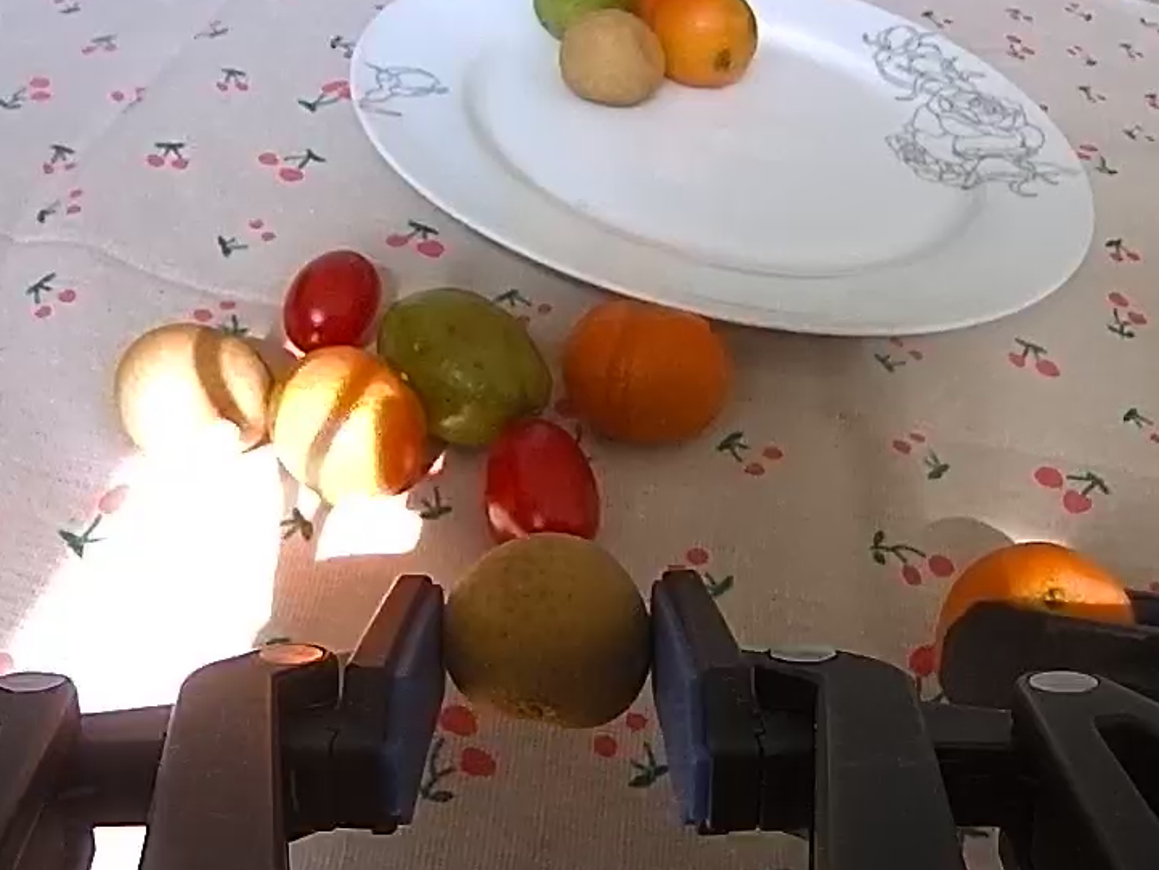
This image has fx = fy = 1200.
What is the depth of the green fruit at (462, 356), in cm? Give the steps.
Physical size ≈ 3.1 cm
Edge pixels: (419, 293), (507, 423)
Apparent size = √((507 − 419)² + (423 − 293)²) = 157 px
Distance from the camera = focal length × physical size / apparent size = 1200 × 3.1 / 157 = 23.7 cm
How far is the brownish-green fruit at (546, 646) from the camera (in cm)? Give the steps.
Physical size ≈ 2.3 cm
Edge pixels: (546, 535), (546, 721)
Apparent size = 721 − 535 = 186 px
Distance from the camera = focal length × physical size / apparent size = 1200 × 2.3 / 186 = 14.8 cm
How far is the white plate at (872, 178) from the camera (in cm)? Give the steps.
Physical size ≈ 20.3 cm
Edge pixels: (357, 47), (1090, 233)
Apparent size = √((1090 − 357)² + (233 − 47)²) = 756 px
Distance from the camera = focal length × physical size / apparent size = 1200 × 20.3 / 756 = 32.2 cm
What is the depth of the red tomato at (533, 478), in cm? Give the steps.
Physical size ≈ 2.0 cm
Edge pixels: (485, 479), (594, 477)
Apparent size = √((594 − 485)² + (479 − 477)²) = 109 px
Distance from the camera = focal length × physical size / apparent size = 1200 × 2.0 / 109 = 22.0 cm
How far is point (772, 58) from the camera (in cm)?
37.3
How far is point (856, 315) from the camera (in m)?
0.259
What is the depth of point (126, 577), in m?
0.202
